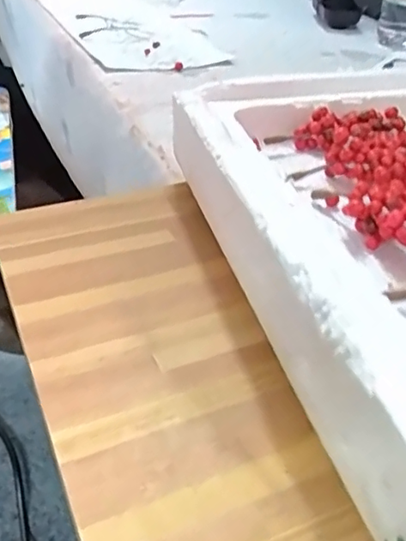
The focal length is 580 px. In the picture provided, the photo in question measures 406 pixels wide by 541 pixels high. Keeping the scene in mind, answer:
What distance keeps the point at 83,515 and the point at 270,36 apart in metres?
0.687

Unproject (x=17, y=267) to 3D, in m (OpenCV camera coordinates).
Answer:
(-0.090, -0.002, 0.280)

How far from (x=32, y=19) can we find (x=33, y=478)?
28.59 inches

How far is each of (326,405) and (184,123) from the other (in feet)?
0.637

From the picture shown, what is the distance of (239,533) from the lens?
179mm

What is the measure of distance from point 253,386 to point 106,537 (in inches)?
3.09

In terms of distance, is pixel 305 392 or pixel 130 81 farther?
pixel 130 81

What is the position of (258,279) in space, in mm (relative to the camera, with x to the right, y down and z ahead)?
(22, 4, 230)

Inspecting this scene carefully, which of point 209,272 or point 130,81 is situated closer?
point 209,272

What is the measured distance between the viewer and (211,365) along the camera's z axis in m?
0.236

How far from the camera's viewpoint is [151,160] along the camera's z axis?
42.7 cm

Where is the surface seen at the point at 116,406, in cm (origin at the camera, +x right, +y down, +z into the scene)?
(-3.2, 5.0, 21.4)

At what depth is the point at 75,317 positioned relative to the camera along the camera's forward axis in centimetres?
25.7

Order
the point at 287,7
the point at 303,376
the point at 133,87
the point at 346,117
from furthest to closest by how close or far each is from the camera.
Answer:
the point at 287,7, the point at 133,87, the point at 346,117, the point at 303,376

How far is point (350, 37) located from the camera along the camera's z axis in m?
0.762

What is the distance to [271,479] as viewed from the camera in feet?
0.631

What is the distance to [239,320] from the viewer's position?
0.834ft

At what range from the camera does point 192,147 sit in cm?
30.7

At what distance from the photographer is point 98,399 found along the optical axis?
21.7 centimetres

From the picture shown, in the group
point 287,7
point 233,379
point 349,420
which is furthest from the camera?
point 287,7

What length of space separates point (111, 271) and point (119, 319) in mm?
40

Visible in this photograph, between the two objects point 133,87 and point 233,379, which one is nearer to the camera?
point 233,379

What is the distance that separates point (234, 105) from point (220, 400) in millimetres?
192
